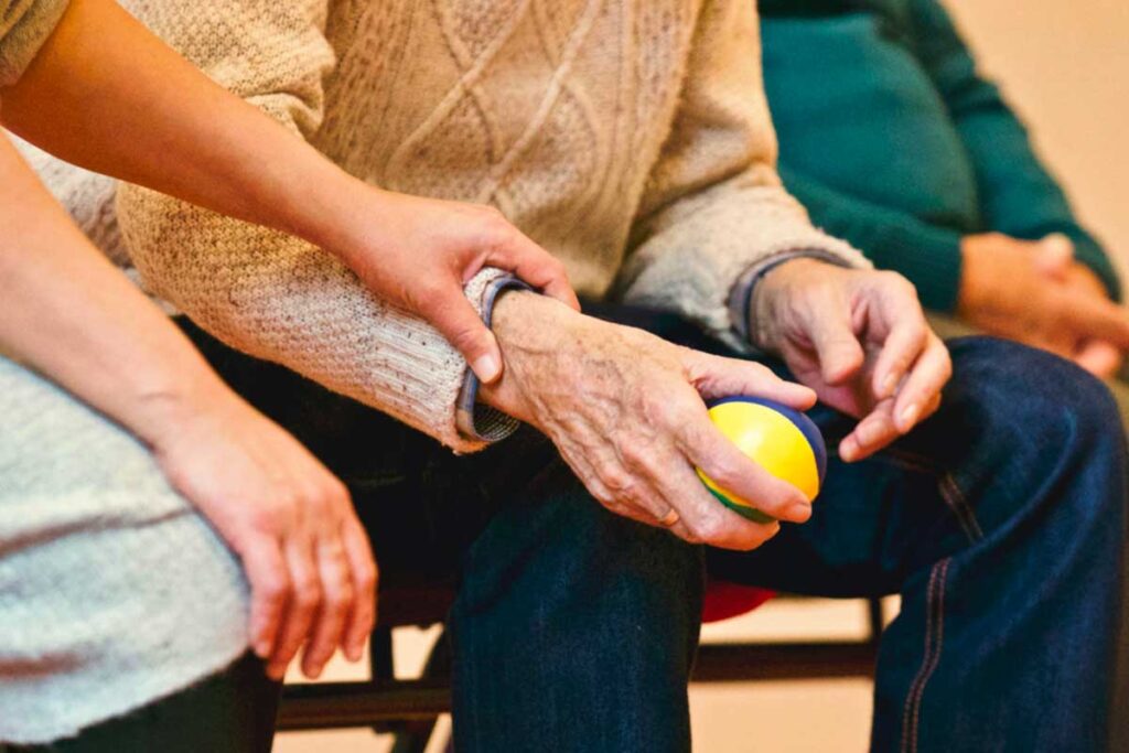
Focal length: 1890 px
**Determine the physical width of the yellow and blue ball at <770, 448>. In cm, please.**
about 6.0 centimetres

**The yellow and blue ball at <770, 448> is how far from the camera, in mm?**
about 821 millimetres

